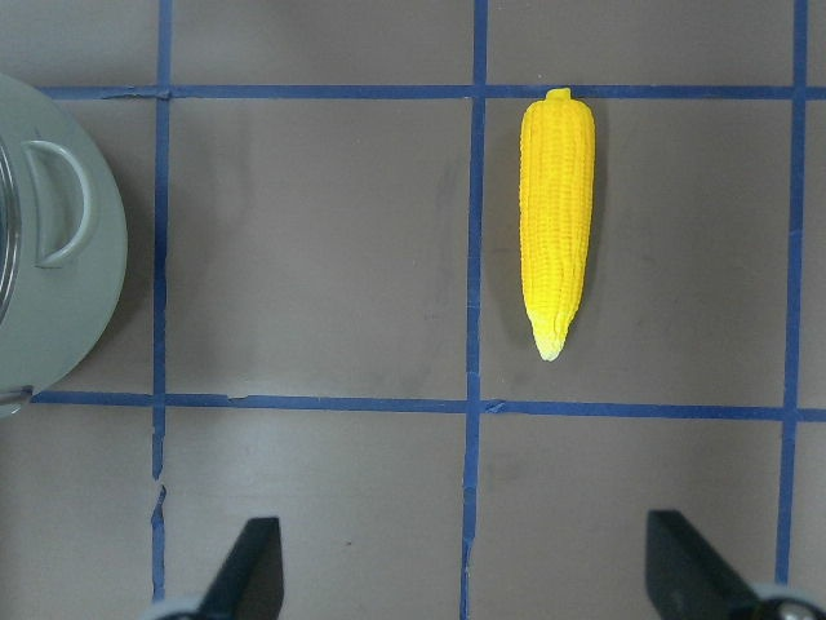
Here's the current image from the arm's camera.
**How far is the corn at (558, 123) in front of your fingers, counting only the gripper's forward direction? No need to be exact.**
26 centimetres.

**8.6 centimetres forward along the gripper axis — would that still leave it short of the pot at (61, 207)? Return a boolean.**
True

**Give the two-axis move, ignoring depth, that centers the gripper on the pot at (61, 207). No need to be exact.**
Left: 22 centimetres; up: 10 centimetres.

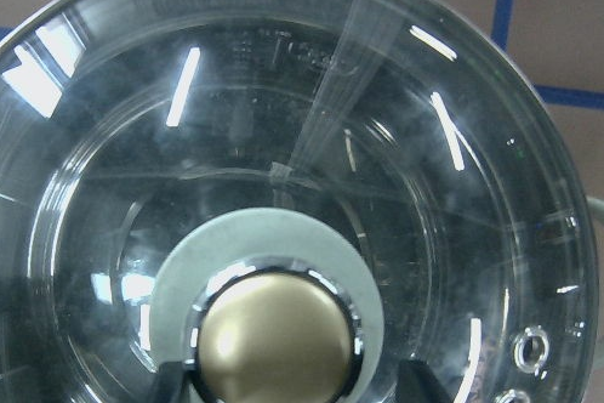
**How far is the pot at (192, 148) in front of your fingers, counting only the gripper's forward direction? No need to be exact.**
5 centimetres.

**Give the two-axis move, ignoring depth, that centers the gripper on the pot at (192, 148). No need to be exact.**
Left: 3 centimetres; up: 7 centimetres.

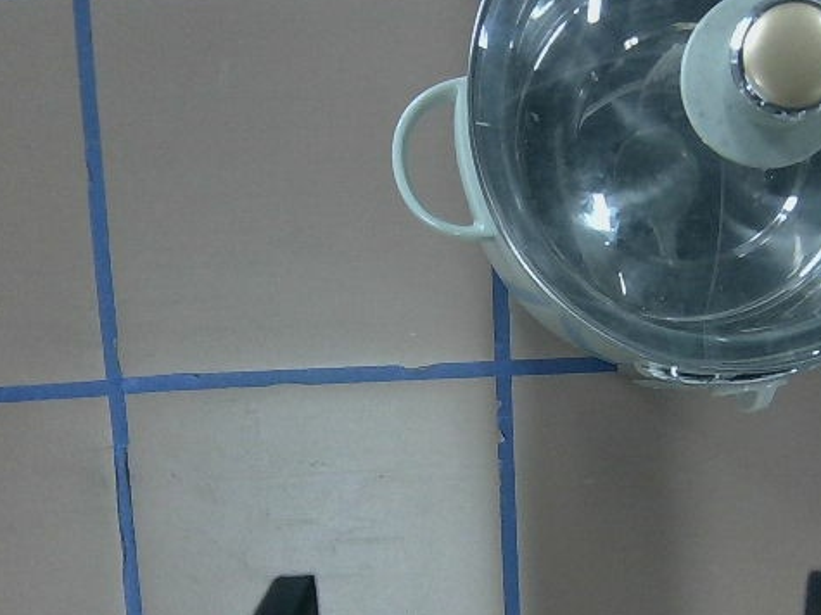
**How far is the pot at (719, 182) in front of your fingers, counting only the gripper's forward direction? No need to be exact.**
30 centimetres.

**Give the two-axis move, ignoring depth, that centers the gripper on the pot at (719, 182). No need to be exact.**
Right: 10 centimetres; up: 10 centimetres.

